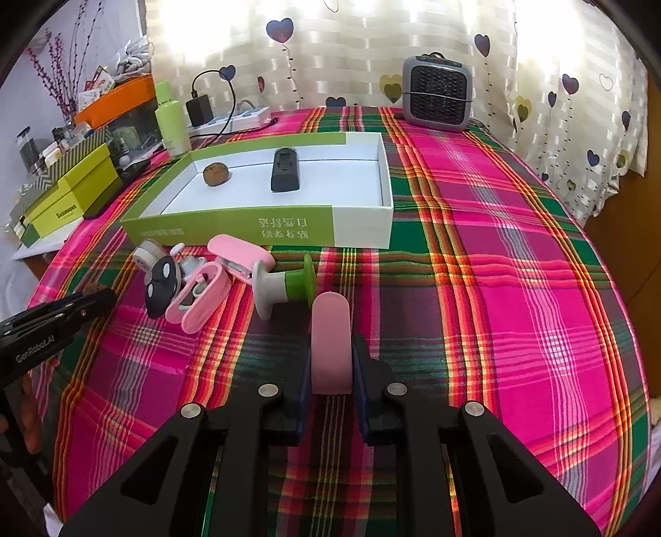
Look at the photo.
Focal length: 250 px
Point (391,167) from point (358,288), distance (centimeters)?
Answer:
16.8
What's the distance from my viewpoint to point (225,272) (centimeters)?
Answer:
15.4
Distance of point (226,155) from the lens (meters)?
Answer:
0.270
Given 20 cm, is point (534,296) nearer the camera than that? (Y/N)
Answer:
Y
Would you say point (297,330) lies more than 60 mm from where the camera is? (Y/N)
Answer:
Y
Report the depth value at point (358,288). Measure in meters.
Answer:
0.153
